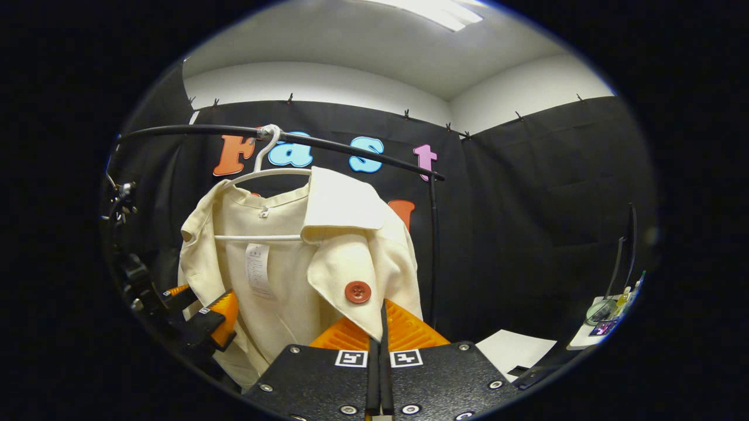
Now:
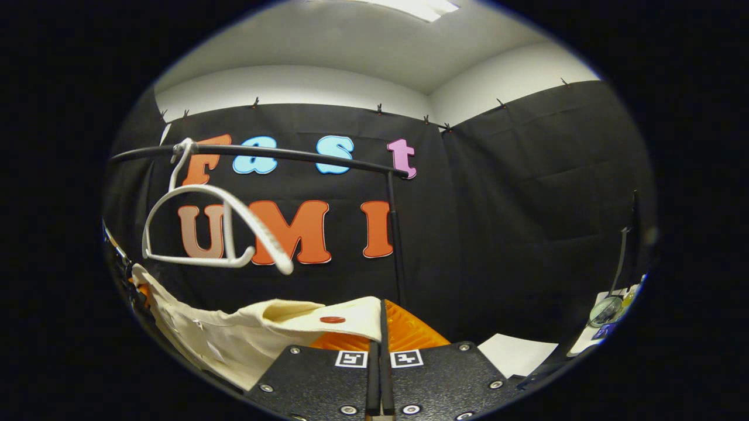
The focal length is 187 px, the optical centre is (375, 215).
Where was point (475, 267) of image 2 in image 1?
[485, 268]
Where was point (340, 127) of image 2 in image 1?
[371, 129]
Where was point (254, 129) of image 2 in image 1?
[288, 124]
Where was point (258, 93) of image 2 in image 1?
[291, 89]
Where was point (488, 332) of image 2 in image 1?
[493, 329]
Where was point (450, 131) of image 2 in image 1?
[469, 139]
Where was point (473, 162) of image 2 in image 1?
[489, 170]
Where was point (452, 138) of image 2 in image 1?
[471, 146]
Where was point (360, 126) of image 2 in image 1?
[389, 129]
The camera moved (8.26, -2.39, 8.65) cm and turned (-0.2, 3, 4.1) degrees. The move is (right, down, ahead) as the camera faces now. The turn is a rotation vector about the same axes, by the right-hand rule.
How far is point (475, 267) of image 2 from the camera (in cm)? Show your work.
In image 1: (485, 268)
Lens distortion: too large to triangulate
Depth by eye ≈ 102.2 cm
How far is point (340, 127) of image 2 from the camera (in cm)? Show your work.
In image 1: (371, 129)
Lens distortion: too large to triangulate
Depth by eye ≈ 98.4 cm
